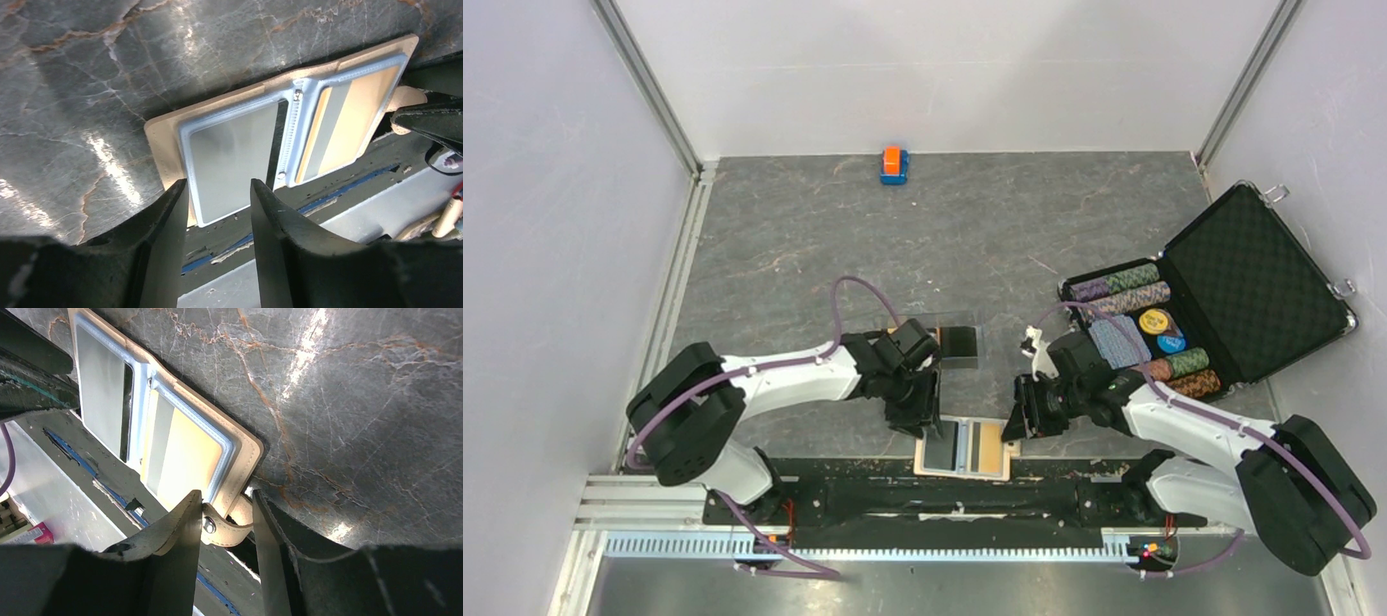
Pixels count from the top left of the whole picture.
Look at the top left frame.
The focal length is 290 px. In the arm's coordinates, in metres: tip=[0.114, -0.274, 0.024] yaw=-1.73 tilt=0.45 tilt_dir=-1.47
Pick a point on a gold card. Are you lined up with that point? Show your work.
Gold card: at (361, 116)
Where the gripper would land: (211, 172)
Error right in the image ≈ 0.105 m
Error up in the image ≈ 0.006 m
Image right, in the arm's axes = (cos(yaw), sin(yaw)) = (cos(-1.73), sin(-1.73)) = (-0.159, -0.987)
Image up, in the arm's axes = (-sin(yaw), cos(yaw)) = (0.987, -0.159)
Move = error right × image right + error up × image up = 0.105 × (-0.159, -0.987) + 0.006 × (0.987, -0.159) = (-0.011, -0.105) m
Target = tip + move = (0.114, -0.274) + (-0.011, -0.105) = (0.103, -0.379) m
Distance to move = √((-0.011)² + (-0.105)²) = 0.106 m
Lined up (within 0.02 m)? 0.106 ≥ 0.02, so no
